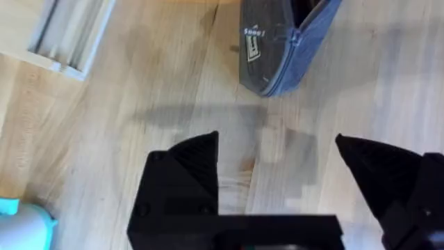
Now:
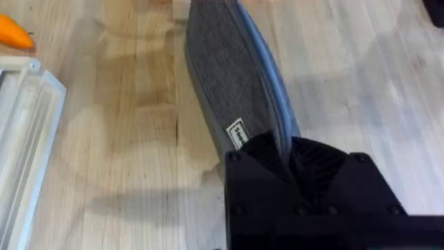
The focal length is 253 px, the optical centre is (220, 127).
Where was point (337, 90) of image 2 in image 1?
[370, 15]
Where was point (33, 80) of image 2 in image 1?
out of view
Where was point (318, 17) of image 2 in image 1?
out of view
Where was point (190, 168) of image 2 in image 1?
[217, 46]
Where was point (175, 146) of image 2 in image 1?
[210, 25]
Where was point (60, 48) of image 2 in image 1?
out of view
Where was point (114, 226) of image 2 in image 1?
[152, 72]
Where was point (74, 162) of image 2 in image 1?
[130, 16]
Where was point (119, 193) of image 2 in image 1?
[159, 50]
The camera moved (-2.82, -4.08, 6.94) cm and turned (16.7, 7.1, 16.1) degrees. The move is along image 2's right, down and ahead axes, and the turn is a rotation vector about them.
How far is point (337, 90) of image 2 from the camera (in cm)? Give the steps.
Match in image 1: (370, 15)
Lens distortion: small
Without the rotation = (370, 15) rotated by (-16.7, -7.1, -16.1) degrees = (298, 71)
Shift in x = 298 - 337 = -39 px
Pixels from centre = 298 - 220 = 78 px
Depth = (focal length · move right - pixels from centre · move ahead) / shift = (253 · (-2.82) - 78 · 6.94) / (-39) = (-713.46 - 541.32) / (-39) = -1254.78 / (-39) = 32.2 cm
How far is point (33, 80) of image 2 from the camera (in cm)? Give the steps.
Match in image 1: out of view, so can't triangulate
Depth by eye ≈ 24.6 cm
